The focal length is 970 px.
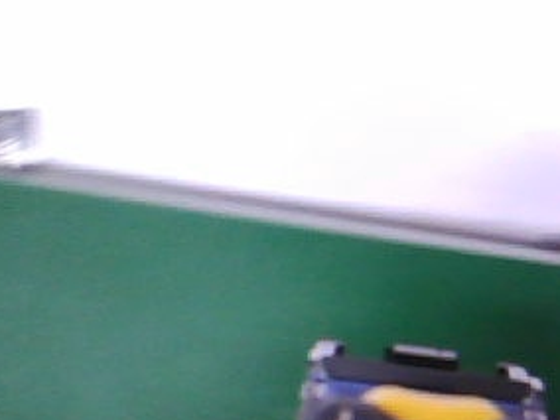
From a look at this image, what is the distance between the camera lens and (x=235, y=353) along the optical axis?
0.652 feet

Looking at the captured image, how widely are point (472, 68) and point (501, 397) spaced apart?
0.575 ft

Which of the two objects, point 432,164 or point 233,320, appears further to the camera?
point 432,164

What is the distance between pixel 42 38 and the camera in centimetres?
27.3

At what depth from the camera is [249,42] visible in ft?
0.88

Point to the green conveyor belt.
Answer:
[4, 419]

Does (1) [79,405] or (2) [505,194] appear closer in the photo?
(1) [79,405]

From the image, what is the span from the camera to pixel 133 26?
0.27 m

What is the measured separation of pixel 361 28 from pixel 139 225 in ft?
0.32

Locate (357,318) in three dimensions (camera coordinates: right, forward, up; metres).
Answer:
(0.016, 0.196, -0.022)

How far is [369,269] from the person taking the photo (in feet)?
0.64

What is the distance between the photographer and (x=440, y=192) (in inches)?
10.33

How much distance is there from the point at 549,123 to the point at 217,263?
111mm

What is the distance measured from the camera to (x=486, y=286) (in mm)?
193

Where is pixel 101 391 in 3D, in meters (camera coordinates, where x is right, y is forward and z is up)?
(-0.036, 0.202, -0.037)

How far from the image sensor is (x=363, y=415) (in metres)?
0.10

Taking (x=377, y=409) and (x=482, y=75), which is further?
(x=482, y=75)

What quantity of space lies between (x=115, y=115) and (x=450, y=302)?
0.389ft
